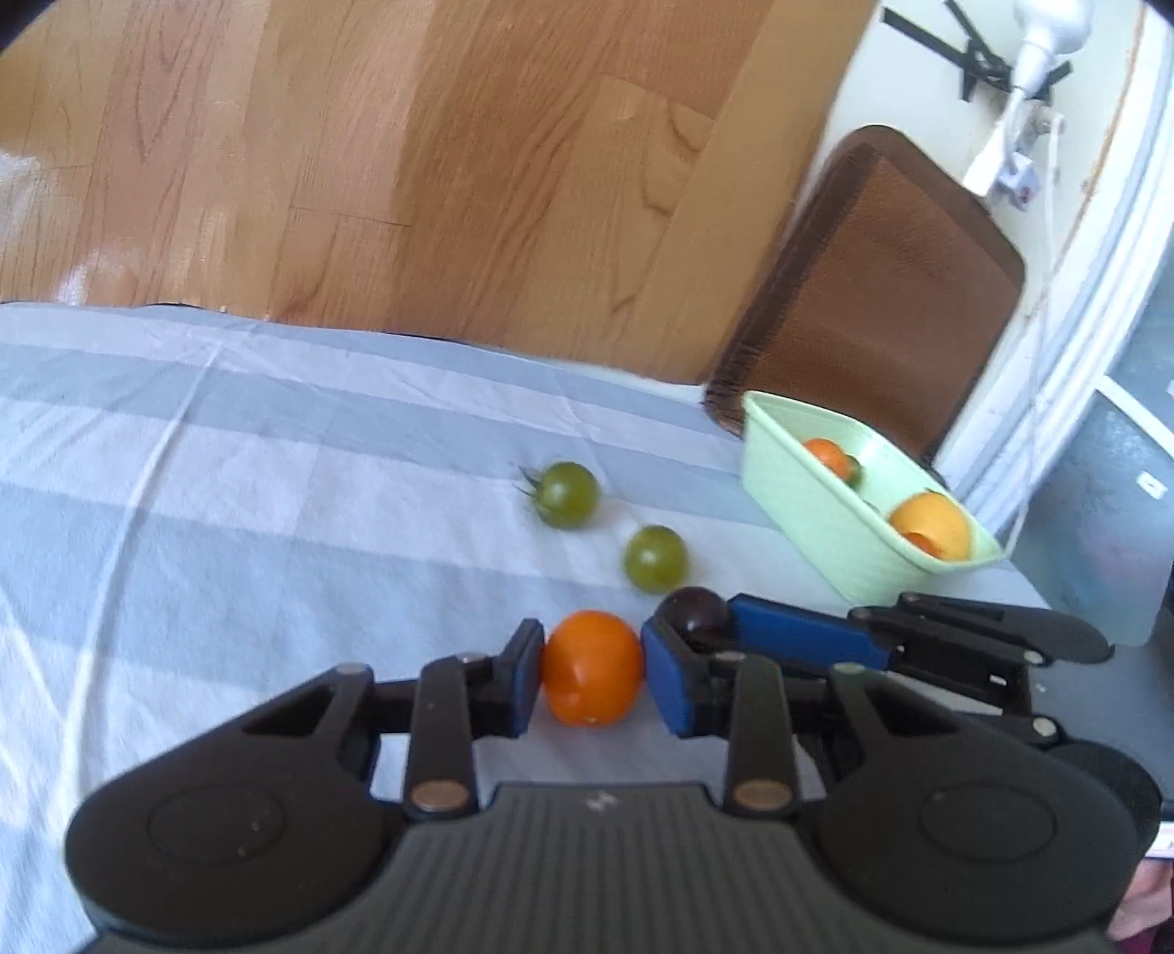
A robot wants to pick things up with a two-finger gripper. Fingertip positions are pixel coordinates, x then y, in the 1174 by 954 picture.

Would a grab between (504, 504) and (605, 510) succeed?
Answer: Yes

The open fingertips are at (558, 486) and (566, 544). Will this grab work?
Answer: Yes

